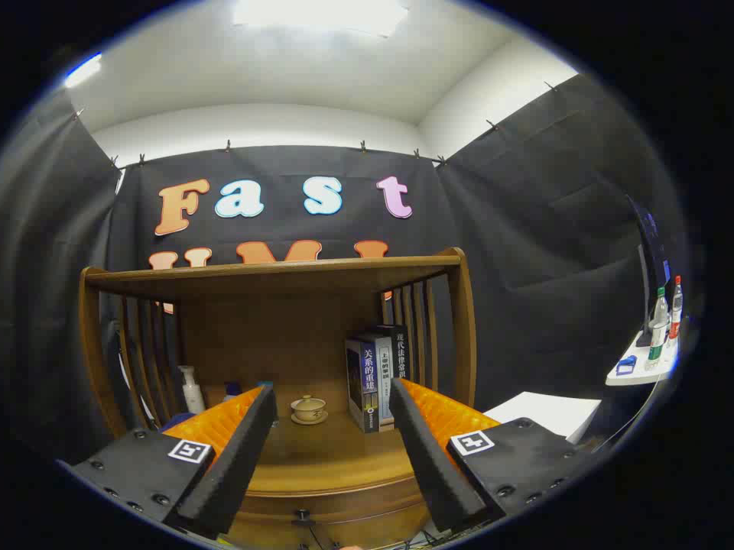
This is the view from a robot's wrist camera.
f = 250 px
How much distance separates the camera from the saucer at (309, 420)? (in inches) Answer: approx. 19in
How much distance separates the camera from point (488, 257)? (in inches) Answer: approx. 49in
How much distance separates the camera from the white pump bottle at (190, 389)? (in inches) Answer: approx. 17in
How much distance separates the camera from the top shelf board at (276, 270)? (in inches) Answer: approx. 11in
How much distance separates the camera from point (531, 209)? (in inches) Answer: approx. 41in
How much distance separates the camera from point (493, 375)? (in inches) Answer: approx. 43in
